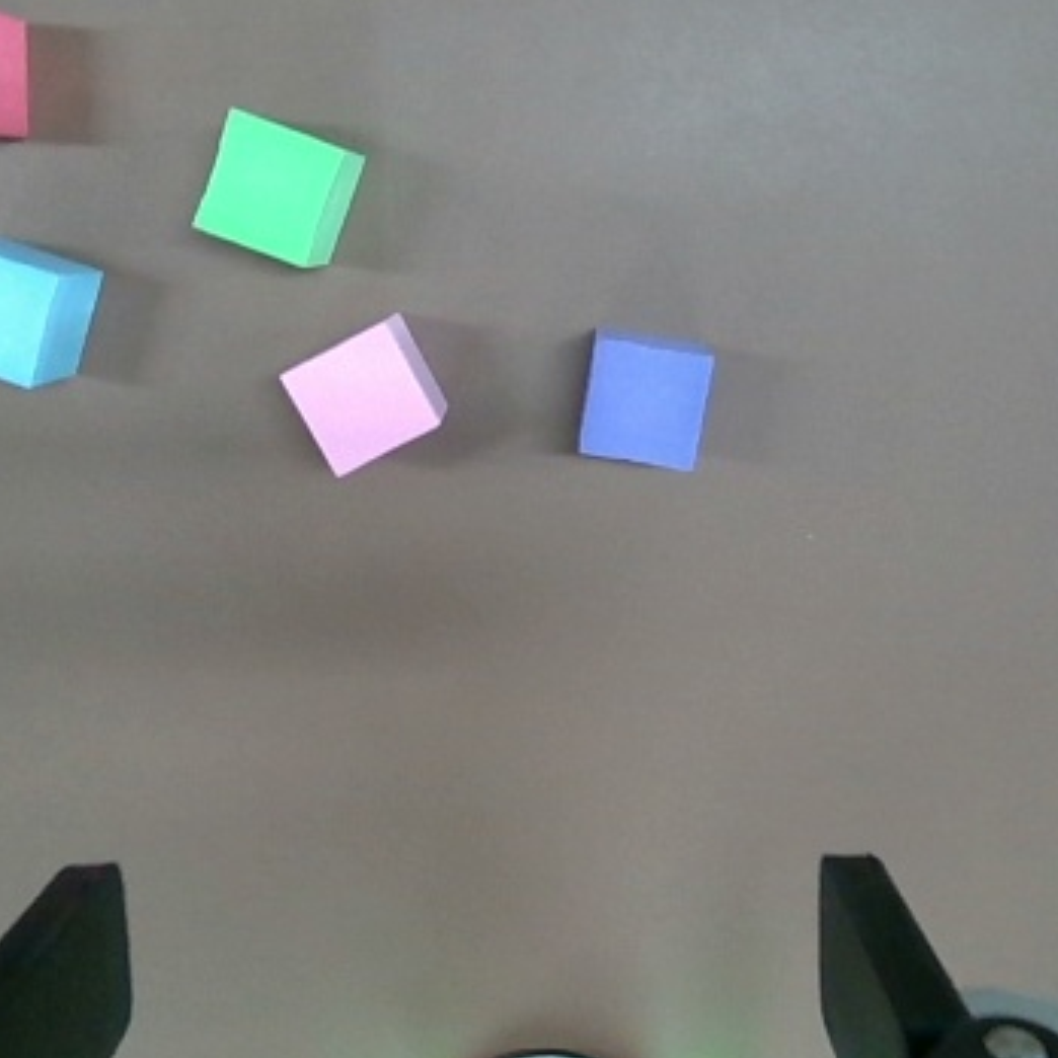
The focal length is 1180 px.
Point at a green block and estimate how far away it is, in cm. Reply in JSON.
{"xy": [278, 196], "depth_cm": 57.7}
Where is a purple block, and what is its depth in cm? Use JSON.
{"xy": [366, 393], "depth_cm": 59.3}
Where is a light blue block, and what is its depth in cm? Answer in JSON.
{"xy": [13, 308], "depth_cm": 58.9}
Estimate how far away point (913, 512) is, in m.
0.66
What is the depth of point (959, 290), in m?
0.64
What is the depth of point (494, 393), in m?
0.66
